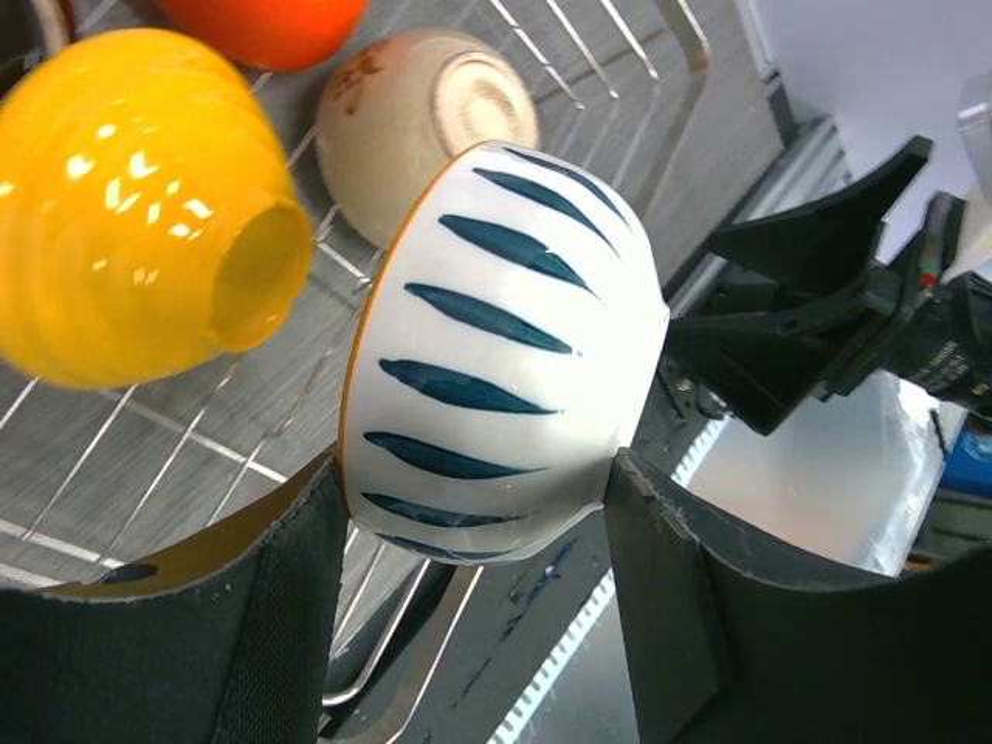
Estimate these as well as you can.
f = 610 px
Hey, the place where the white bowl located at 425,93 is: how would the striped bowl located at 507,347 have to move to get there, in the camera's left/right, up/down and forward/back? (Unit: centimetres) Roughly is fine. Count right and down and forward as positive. -3, -12, 15
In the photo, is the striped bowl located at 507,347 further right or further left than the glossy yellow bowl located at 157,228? right
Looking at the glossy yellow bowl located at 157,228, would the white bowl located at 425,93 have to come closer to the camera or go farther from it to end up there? closer
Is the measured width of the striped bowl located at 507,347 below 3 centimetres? no
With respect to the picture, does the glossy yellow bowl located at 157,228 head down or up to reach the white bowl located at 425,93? up
